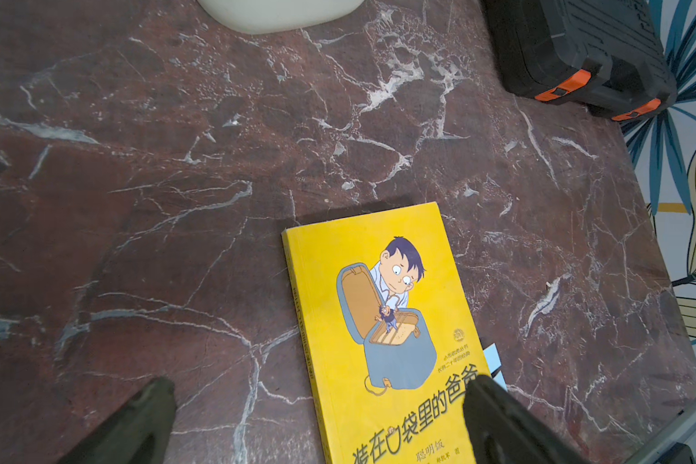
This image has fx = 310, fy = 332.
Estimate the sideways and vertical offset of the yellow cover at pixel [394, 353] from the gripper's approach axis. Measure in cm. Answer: Right 5.7 centimetres, down 10.4 centimetres.
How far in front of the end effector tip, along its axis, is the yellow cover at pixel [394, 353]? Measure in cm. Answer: 10.0 centimetres.
